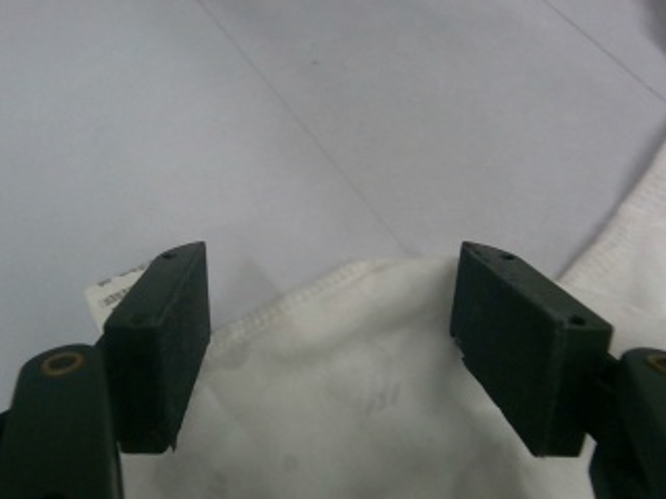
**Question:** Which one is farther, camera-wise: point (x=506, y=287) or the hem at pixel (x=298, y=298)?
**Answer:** hem at pixel (x=298, y=298)

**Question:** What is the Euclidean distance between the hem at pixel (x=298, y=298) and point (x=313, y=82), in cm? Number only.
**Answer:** 6.7

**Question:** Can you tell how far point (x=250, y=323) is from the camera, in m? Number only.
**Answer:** 0.109

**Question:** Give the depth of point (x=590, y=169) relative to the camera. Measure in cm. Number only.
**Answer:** 13.2

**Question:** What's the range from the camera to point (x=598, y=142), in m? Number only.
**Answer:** 0.135

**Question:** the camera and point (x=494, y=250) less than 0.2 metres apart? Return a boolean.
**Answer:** True

